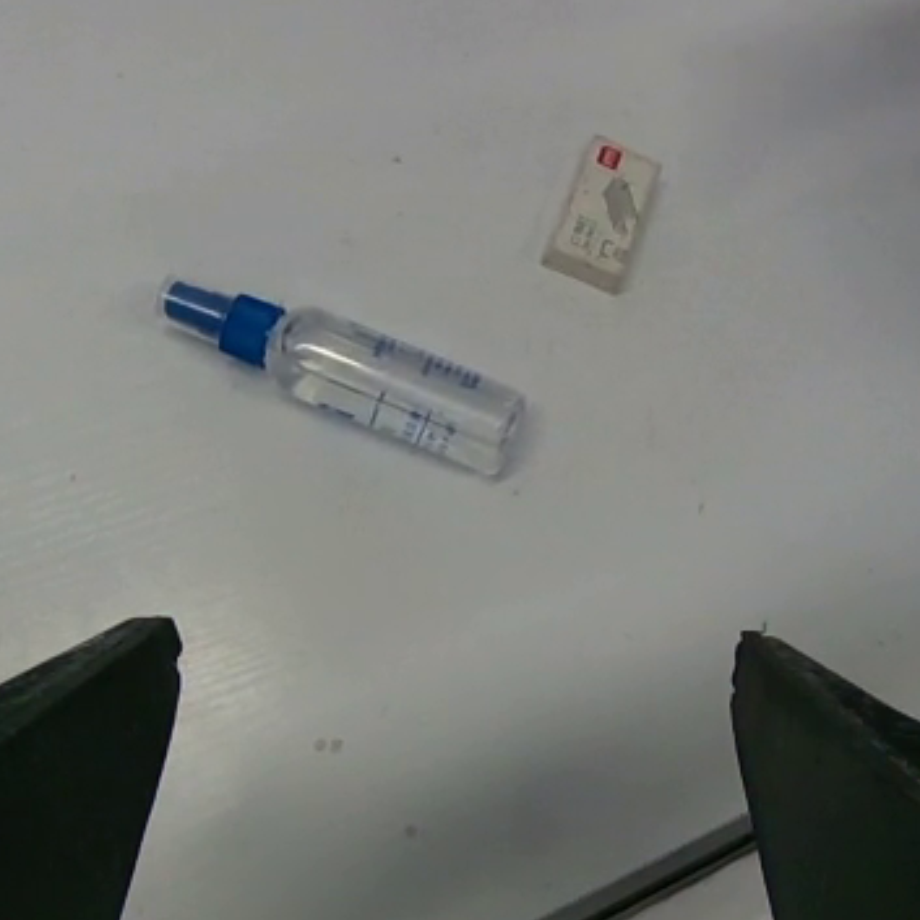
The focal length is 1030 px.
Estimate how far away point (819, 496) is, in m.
0.40
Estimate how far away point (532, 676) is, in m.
0.36
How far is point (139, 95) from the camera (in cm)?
37.7
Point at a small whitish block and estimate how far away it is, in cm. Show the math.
Position in the image: (598, 238)
Endpoints: (569, 200), (639, 228)
Size in the image = √((639 − 569)² + (228 − 200)²) = 75 px
Real size ≈ 2.9 cm
Distance = focal length × real size ÷ size in the image = 1030 × 2.9 ÷ 75 = 39.8 cm
